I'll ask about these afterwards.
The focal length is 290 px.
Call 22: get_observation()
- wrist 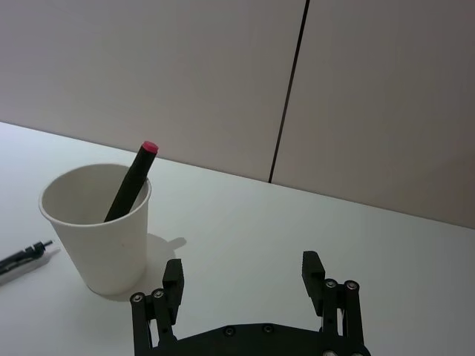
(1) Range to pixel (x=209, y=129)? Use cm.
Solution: 46.6
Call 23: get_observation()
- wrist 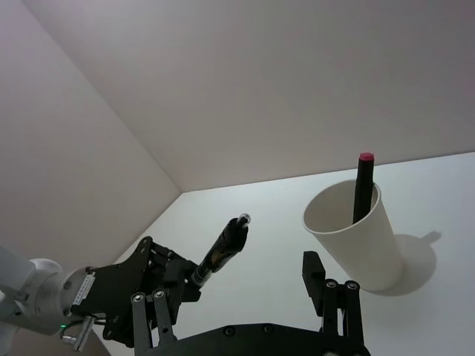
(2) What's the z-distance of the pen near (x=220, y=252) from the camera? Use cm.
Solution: 17.0
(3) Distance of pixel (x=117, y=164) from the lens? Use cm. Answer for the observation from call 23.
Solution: 91.1
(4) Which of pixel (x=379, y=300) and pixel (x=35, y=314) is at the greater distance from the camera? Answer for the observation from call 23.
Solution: pixel (x=379, y=300)
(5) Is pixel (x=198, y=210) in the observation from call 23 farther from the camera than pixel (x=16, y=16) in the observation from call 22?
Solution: Yes.
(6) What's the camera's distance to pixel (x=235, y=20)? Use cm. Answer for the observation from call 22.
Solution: 36.3
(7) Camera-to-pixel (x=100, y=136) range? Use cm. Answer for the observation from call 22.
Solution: 52.2
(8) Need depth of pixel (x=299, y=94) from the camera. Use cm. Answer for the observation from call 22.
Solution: 39.8
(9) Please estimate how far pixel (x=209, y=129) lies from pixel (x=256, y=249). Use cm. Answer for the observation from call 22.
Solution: 20.1
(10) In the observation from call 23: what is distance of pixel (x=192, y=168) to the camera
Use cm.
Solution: 92.6
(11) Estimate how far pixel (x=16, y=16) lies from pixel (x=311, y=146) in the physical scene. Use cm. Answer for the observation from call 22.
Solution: 47.5
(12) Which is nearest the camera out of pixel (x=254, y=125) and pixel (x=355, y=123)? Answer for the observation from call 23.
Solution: pixel (x=355, y=123)
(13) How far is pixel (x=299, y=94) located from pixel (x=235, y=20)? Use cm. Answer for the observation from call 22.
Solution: 12.6
